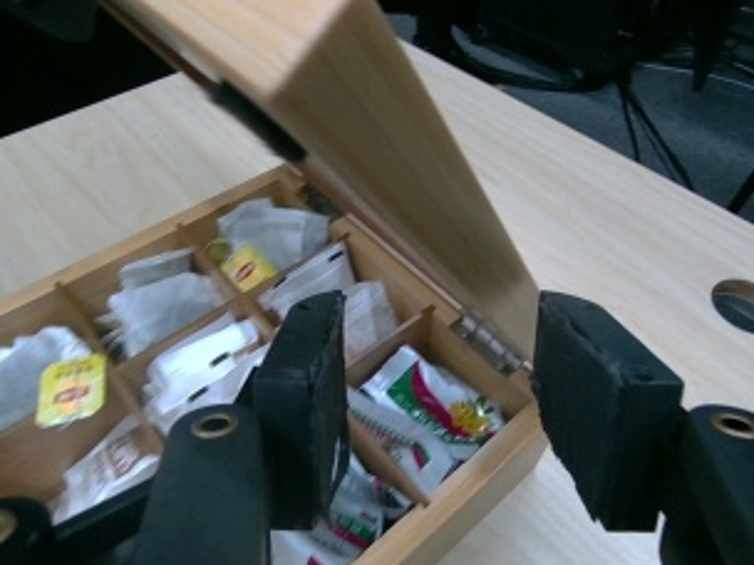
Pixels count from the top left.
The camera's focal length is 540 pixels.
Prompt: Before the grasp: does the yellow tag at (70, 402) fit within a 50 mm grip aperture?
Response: yes

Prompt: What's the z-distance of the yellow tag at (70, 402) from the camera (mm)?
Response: ~237 mm

